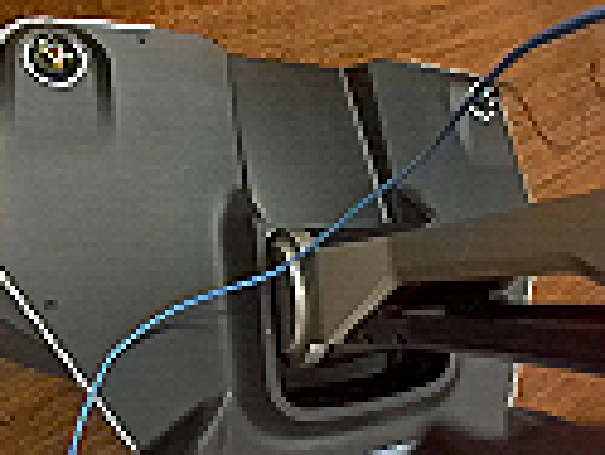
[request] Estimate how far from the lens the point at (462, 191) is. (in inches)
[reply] Around 22.8 inches.
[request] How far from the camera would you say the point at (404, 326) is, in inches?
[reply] Around 11.8 inches.
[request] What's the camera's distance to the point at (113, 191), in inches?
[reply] Around 15.8 inches.
